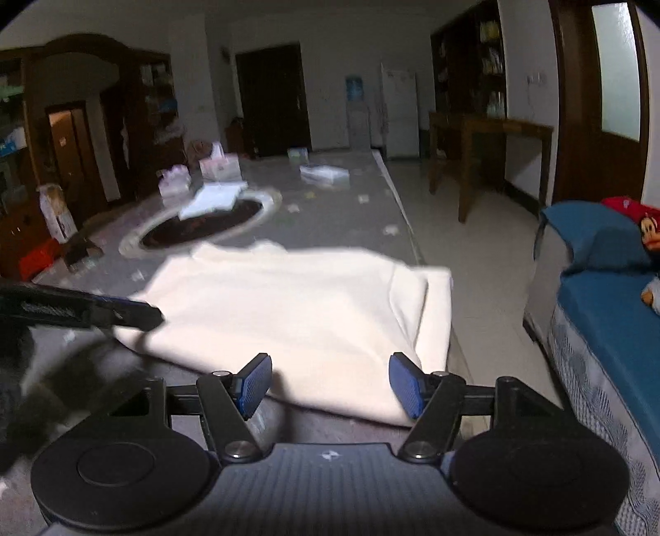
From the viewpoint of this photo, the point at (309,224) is 0.42m away.
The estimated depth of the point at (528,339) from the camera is 1.05m.
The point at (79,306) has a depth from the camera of 0.14m.
